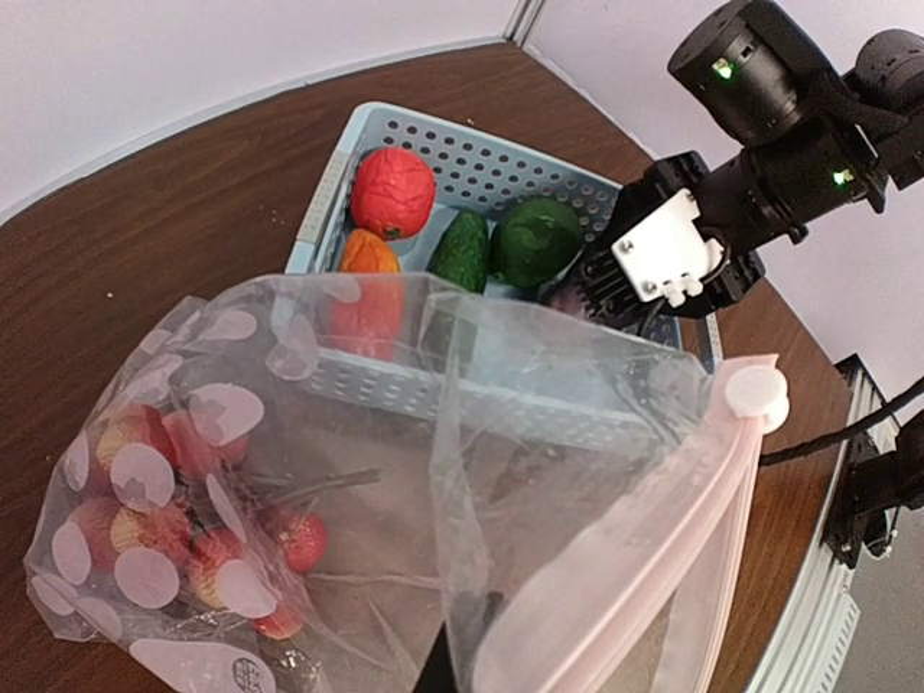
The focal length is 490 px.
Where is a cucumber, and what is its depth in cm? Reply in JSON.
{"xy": [459, 259], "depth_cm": 33.6}
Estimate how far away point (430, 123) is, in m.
0.330
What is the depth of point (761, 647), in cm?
32.5
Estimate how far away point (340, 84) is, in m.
0.445
